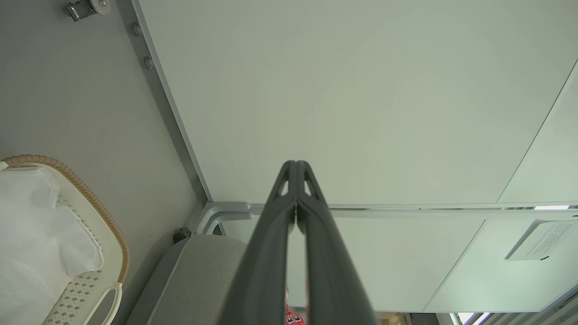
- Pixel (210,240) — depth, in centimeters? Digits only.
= 72.1
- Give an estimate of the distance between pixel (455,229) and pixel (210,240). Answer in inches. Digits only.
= 38.5
